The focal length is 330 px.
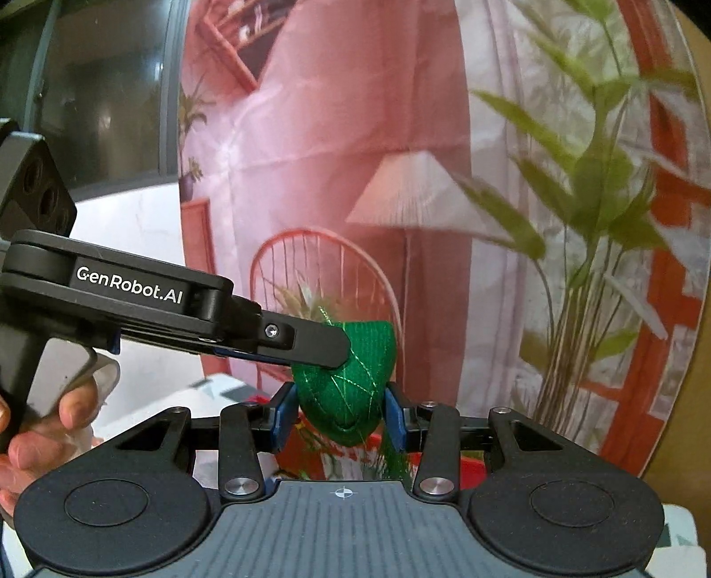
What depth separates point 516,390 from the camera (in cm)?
47.8

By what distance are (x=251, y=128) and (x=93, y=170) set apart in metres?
0.92

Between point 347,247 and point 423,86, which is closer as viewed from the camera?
point 423,86

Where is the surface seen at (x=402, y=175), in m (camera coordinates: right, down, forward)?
(0.104, -0.217, 0.499)

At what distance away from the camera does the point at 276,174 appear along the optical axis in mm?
656

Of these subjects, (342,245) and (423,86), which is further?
(342,245)

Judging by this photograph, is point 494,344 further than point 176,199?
No

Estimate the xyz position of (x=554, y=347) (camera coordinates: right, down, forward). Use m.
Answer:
(0.326, 0.057, 0.422)

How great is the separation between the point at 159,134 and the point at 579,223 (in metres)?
1.47

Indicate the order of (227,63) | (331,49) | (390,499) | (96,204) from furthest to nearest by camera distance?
(96,204)
(227,63)
(331,49)
(390,499)

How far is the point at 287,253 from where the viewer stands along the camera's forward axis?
0.70m

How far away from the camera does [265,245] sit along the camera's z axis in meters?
0.73

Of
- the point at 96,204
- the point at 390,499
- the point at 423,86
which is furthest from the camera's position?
the point at 96,204

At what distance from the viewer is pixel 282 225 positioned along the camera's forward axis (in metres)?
0.69

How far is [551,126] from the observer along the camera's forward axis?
13.28 inches

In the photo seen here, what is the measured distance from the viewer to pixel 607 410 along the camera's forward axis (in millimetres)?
374

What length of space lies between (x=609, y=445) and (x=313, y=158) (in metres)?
0.74

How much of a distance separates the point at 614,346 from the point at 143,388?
1.45m

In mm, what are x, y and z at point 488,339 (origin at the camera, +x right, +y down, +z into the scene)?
(239, 47, 490)

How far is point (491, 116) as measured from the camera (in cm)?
38.5

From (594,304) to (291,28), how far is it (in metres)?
0.78

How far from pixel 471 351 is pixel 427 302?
0.361 feet

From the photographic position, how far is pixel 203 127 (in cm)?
77.3
